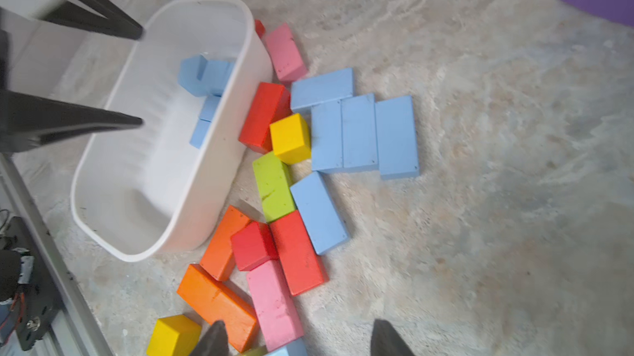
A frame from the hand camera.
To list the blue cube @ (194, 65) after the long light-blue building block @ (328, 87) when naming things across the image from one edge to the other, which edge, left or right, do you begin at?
right
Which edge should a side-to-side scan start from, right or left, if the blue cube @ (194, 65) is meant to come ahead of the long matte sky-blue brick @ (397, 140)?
left
